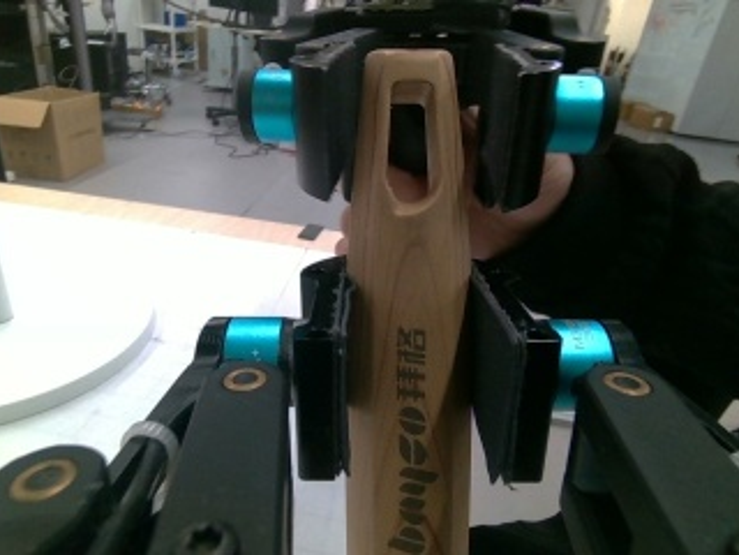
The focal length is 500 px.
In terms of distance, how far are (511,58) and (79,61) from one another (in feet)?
12.306

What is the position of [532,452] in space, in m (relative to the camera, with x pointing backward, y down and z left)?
(-0.076, 0.026, -0.024)

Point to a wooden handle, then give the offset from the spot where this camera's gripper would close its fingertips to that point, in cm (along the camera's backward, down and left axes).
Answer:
[409, 264], offset (3.0, -1.0, 0.0)

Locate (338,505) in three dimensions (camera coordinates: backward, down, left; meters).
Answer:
(-0.264, 0.120, 0.017)

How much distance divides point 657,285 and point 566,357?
0.226m

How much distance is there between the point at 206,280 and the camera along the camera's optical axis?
17.91 inches

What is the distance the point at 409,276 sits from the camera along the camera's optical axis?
0.276 feet

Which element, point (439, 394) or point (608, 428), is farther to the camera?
point (439, 394)

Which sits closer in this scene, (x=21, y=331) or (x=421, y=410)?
(x=421, y=410)

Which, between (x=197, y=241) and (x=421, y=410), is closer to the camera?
(x=421, y=410)

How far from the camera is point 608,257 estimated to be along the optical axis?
0.256 metres

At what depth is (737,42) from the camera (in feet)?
12.836

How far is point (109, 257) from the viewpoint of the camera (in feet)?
1.532

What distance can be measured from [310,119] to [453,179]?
0.106ft

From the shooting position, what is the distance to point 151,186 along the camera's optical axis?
2444 mm

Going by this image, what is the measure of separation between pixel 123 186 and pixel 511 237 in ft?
8.307

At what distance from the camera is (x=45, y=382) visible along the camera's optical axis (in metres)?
0.298

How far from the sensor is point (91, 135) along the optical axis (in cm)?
252.5
